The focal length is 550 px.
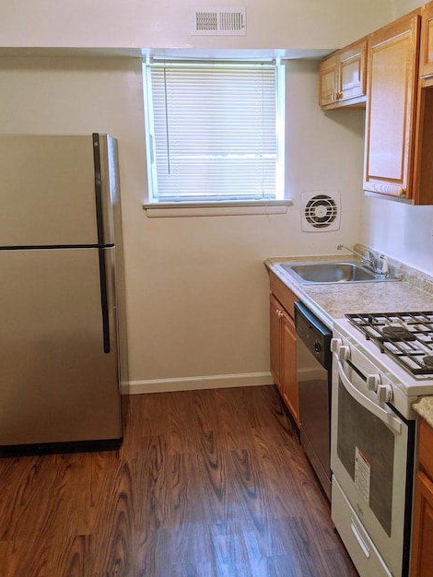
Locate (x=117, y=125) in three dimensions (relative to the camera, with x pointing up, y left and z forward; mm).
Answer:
(996, 604, 3380)

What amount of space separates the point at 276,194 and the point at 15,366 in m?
1.90

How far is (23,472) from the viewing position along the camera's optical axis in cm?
292

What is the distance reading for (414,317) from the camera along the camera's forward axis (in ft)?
7.28

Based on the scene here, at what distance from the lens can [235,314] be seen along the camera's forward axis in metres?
3.71

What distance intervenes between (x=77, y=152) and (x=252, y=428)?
182 centimetres

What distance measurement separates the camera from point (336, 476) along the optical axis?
7.40 ft

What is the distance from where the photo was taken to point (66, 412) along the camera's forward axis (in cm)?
304

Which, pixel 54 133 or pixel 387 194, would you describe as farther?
pixel 54 133

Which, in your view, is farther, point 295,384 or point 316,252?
point 316,252

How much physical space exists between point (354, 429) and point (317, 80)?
7.70 feet

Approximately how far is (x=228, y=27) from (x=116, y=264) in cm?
145

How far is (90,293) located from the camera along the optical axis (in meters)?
2.91

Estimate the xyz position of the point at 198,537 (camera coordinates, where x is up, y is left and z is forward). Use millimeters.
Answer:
(-1049, 74, 2356)

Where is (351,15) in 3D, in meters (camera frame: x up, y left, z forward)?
(1.52, -0.75, 3.01)

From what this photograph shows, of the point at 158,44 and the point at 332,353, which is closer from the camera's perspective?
the point at 332,353

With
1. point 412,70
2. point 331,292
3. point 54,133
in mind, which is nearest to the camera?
point 412,70

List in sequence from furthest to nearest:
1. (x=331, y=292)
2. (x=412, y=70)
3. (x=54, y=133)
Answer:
(x=54, y=133) → (x=331, y=292) → (x=412, y=70)

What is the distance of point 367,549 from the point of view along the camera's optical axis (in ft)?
6.32

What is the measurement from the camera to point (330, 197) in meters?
3.62

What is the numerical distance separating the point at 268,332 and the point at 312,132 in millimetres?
1356

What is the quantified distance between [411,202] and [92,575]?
193cm

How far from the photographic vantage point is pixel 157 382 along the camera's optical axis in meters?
3.76
